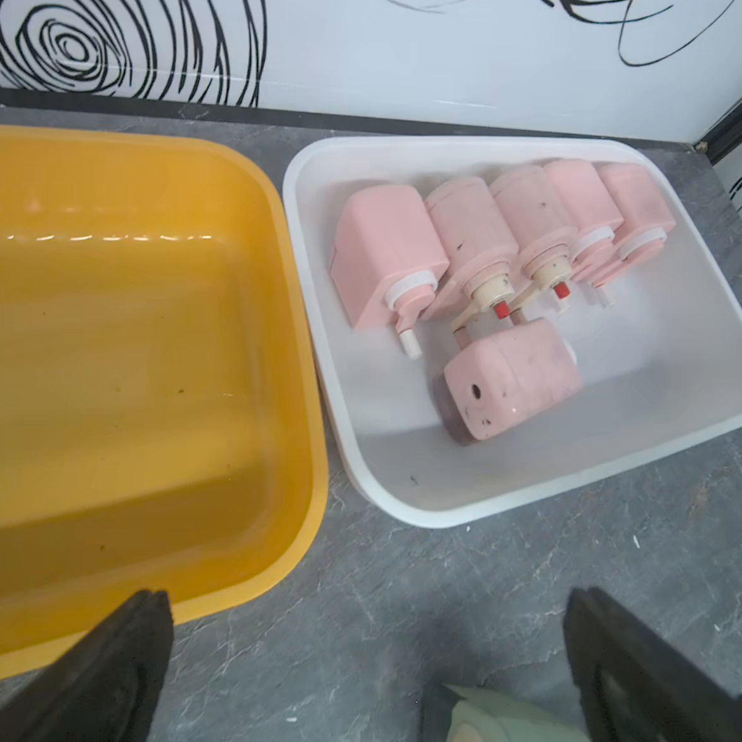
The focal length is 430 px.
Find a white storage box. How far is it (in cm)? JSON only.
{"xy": [675, 370], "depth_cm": 39.1}
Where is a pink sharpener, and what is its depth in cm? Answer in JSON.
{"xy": [388, 259], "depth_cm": 26.1}
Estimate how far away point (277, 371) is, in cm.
27.0
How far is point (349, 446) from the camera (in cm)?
22.1
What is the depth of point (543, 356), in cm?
26.4
